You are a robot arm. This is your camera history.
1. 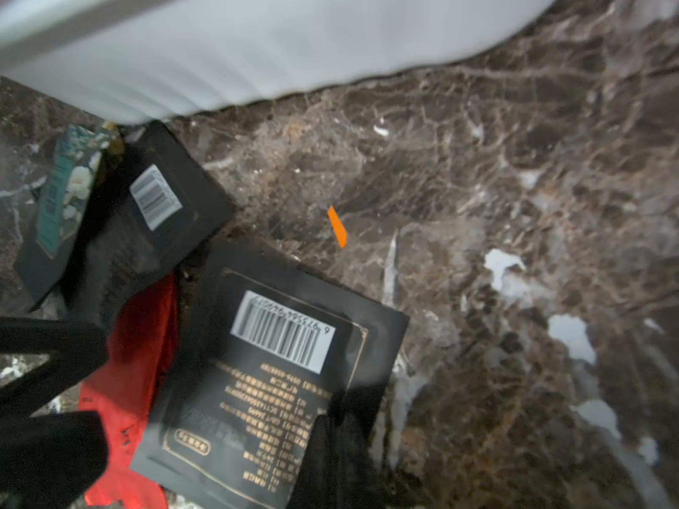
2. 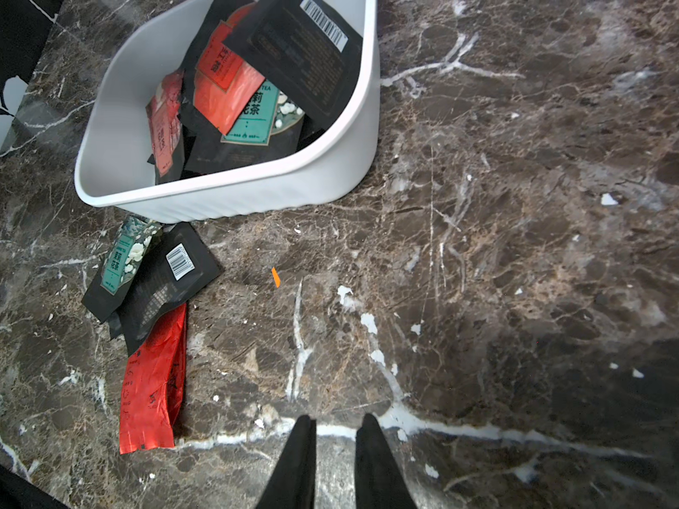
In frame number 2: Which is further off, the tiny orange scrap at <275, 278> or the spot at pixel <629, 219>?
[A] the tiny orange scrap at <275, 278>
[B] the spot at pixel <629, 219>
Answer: A
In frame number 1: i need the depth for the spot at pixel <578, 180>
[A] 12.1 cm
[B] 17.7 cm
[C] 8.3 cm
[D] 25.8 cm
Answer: C
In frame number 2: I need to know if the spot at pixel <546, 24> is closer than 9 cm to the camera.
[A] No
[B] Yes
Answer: A
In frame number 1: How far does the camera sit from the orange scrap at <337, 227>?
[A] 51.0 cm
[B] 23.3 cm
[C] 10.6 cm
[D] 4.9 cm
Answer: C
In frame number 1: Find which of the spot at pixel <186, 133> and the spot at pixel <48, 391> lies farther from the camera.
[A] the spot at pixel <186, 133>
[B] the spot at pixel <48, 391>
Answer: A
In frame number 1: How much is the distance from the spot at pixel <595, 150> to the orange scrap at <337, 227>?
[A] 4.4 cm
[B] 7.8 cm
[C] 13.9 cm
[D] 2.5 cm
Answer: B
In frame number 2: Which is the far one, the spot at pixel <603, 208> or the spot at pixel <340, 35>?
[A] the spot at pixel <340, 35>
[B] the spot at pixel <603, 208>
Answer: A
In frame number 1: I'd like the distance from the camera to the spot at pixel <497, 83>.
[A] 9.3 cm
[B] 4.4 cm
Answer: A
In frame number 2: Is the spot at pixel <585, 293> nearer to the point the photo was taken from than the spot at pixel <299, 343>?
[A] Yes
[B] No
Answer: A
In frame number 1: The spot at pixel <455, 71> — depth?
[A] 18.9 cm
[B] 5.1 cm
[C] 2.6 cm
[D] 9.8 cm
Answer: D
